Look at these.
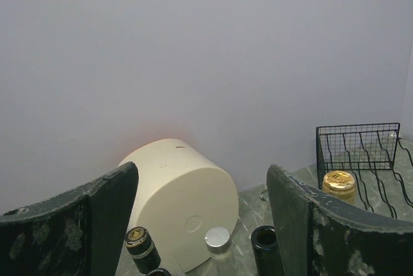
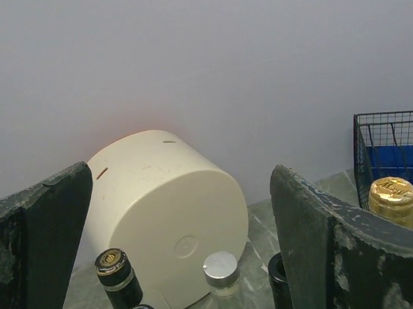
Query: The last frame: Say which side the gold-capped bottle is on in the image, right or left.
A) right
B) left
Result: A
